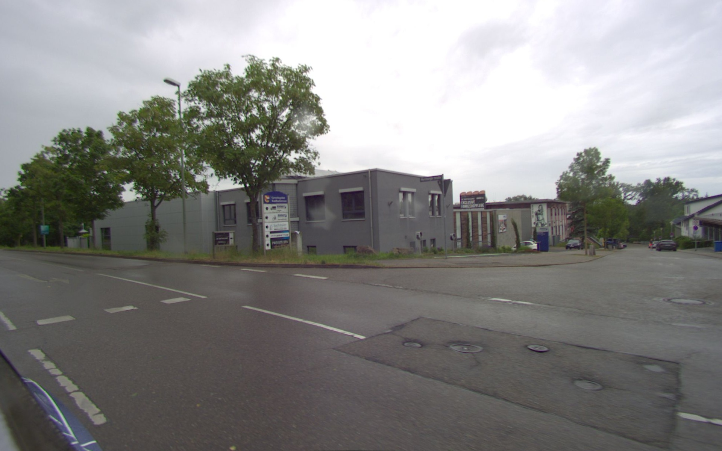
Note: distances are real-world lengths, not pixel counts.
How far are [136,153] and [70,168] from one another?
8.66m

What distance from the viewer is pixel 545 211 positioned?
65.5 m

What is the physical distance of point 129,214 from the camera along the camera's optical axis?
42.2m

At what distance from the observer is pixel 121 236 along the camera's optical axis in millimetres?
43708

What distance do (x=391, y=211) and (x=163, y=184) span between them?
13.9 metres

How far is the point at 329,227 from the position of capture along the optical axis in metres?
26.8

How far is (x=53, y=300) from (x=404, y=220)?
21.4 meters

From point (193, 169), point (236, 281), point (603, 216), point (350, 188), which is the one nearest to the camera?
point (236, 281)

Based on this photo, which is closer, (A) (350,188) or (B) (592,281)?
(B) (592,281)

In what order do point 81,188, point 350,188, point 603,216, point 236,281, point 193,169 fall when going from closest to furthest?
point 236,281 → point 193,169 → point 350,188 → point 81,188 → point 603,216

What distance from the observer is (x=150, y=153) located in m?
21.8

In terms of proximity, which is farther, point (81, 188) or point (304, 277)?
point (81, 188)

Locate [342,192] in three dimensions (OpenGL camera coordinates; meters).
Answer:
(-0.92, 2.15, -25.75)

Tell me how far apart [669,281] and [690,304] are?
2.98 meters

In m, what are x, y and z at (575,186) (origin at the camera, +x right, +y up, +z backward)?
(16.62, 2.74, -28.36)

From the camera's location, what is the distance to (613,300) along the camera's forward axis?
693 cm

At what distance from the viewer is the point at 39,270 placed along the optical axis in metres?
15.6

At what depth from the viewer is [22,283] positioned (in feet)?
38.5

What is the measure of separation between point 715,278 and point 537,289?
16.5ft

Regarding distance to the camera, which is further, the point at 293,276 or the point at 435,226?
the point at 435,226

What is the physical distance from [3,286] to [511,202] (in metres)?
69.3

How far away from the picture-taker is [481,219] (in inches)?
1620

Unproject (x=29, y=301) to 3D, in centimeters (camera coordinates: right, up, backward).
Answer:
(-709, -163, -817)
